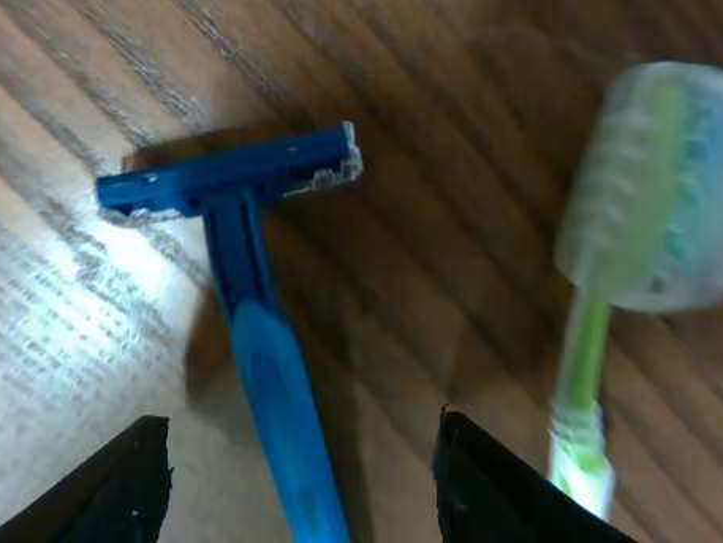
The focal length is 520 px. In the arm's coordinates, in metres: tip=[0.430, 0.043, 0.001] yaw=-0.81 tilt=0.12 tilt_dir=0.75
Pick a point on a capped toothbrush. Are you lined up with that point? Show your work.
Capped toothbrush: at (658, 187)
Going straight down, the gripper lands at: (285, 441)
Gap right in the picture ≈ 0.054 m
Gap up in the picture ≈ 0.049 m
Picture right, in the arm's axes = (cos(yaw), sin(yaw)) = (cos(-0.81), sin(-0.81)) = (0.689, -0.724)
Picture up, in the arm's axes = (-sin(yaw), cos(yaw)) = (0.724, 0.689)
Move = gap right × picture right + gap up × picture up = 0.054 × (0.689, -0.724) + 0.049 × (0.724, 0.689) = (0.073, -0.005) m
Target = tip + move = (0.430, 0.043) + (0.073, -0.005) = (0.503, 0.038) m
Distance to move = √(0.073² + (-0.005)²) = 0.073 m
Lined up (within 0.02 m)? 0.073 ≥ 0.02, so no
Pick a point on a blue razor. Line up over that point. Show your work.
Blue razor: at (236, 211)
Going straight down, the gripper lands at: (285, 441)
Gap right in the picture ≈ -0.008 m
Gap up in the picture ≈ 0.044 m
Picture right, in the arm's axes = (cos(yaw), sin(yaw)) = (cos(-0.81), sin(-0.81)) = (0.689, -0.724)
Picture up, in the arm's axes = (-sin(yaw), cos(yaw)) = (0.724, 0.689)
Move = gap right × picture right + gap up × picture up = -0.008 × (0.689, -0.724) + 0.044 × (0.724, 0.689) = (0.026, 0.036) m
Target = tip + move = (0.430, 0.043) + (0.026, 0.036) = (0.456, 0.079) m
Distance to move = √(0.026² + 0.036²) = 0.044 m
Already lined up (within 0.02 m)? 0.044 ≥ 0.02, so no
